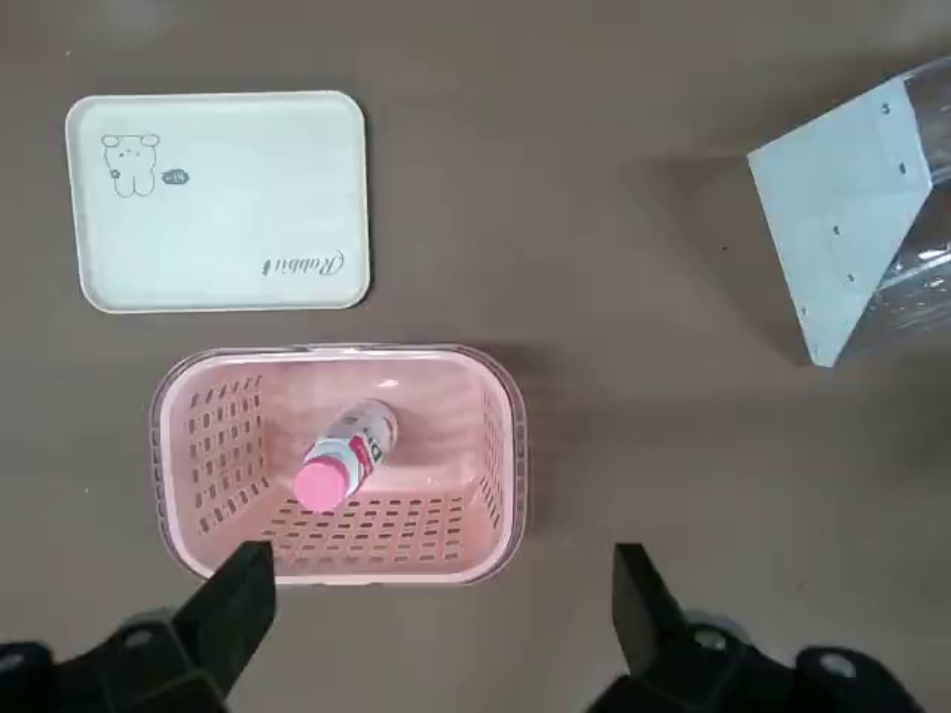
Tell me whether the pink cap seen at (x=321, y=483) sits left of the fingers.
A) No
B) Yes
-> B) Yes
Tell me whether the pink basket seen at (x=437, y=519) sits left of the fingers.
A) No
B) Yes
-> B) Yes
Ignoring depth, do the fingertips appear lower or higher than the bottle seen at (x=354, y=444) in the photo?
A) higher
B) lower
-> B) lower
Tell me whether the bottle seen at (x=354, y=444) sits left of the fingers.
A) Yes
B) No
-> A) Yes
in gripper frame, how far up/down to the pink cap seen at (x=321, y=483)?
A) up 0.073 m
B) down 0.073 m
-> B) down 0.073 m
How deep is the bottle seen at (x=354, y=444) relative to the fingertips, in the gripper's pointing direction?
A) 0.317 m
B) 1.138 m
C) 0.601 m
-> A) 0.317 m
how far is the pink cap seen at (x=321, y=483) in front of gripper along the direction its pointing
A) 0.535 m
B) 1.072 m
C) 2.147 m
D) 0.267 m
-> D) 0.267 m
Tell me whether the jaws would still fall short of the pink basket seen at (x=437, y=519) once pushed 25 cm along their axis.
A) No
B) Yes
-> B) Yes
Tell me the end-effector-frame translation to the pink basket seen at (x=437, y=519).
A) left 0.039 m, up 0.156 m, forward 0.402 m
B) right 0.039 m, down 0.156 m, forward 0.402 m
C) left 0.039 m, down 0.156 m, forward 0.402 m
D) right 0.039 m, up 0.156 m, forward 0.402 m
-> C) left 0.039 m, down 0.156 m, forward 0.402 m
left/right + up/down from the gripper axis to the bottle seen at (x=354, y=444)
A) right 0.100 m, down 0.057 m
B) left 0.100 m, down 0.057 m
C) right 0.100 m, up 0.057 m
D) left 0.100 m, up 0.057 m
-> B) left 0.100 m, down 0.057 m
